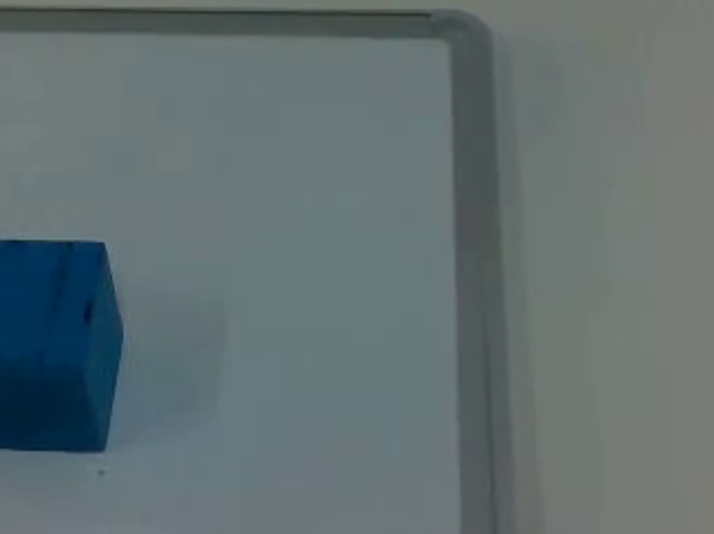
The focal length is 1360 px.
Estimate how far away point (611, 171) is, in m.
0.520
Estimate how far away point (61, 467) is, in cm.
44.3
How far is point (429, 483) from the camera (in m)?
0.433
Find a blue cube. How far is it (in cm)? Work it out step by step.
Location: (25, 344)
Edges: (21, 449), (25, 240)
Apparent span = √((25 − 21)² + (449 − 240)²) = 209 px
Physical span ≈ 6.8 cm
Depth = focal length × physical span ÷ apparent span = 1360 × 6.8 ÷ 209 = 44.2 cm
